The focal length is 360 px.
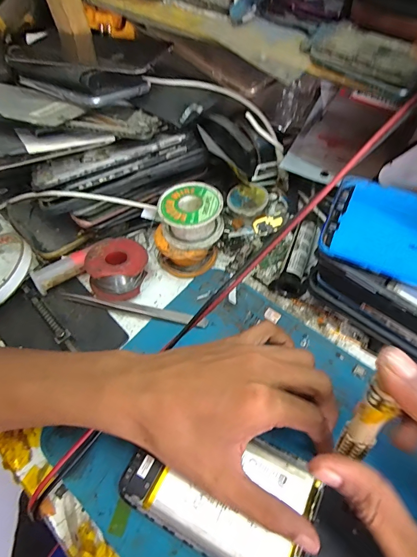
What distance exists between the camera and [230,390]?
19.4cm

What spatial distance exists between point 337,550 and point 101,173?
1.070ft

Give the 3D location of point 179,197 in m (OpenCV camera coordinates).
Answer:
(-0.024, -0.069, 0.302)

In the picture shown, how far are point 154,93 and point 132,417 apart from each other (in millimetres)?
292

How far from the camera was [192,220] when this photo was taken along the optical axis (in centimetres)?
28.4

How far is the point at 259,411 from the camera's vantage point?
185mm

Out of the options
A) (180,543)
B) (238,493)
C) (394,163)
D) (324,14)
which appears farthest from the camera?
(394,163)

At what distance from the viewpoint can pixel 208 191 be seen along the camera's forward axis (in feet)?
1.002

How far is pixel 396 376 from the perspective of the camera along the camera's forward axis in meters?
0.120

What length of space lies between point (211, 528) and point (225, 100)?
1.115 feet

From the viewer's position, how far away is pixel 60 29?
37.7 cm

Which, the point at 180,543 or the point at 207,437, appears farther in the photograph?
the point at 180,543

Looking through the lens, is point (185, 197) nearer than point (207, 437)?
No

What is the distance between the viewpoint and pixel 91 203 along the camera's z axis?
1.073 ft

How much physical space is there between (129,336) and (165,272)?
6.9 cm

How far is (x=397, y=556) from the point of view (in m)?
0.142

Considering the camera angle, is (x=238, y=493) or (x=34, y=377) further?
(x=34, y=377)

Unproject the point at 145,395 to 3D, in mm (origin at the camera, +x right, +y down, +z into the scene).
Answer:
(-36, 67, 206)

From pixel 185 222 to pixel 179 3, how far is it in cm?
18.2

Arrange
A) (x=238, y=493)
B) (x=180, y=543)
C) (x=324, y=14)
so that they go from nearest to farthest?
(x=238, y=493)
(x=180, y=543)
(x=324, y=14)

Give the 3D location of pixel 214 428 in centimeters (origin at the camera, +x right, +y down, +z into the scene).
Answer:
(0.3, 8.1, 19.2)

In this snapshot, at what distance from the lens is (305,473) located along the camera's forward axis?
0.735 ft
